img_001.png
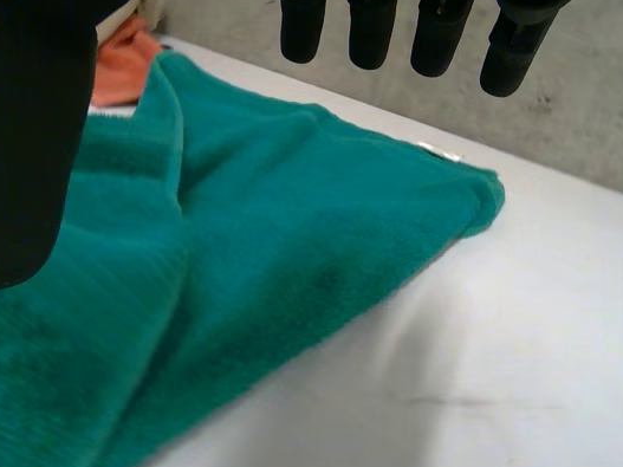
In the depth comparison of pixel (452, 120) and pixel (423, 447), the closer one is pixel (423, 447).
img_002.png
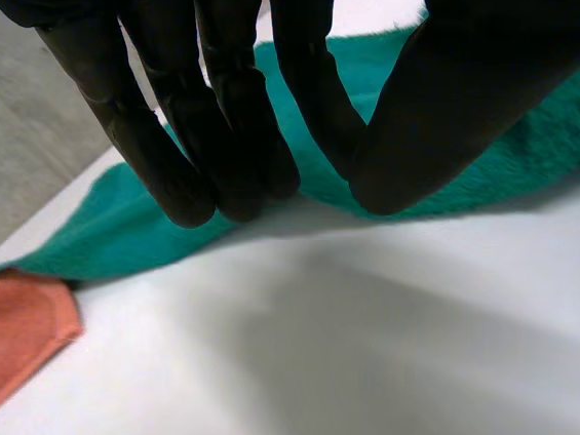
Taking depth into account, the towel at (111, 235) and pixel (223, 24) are 19.9 cm apart.
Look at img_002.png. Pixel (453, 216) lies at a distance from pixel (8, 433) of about 25.1 cm.
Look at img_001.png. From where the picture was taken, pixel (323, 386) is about 19.7 cm away.
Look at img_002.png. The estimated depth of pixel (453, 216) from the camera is 17.3 cm.
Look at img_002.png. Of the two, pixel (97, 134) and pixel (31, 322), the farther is pixel (97, 134).
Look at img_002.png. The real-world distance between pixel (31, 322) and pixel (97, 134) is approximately 41.1 cm.
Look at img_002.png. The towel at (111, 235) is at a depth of 27.7 cm.
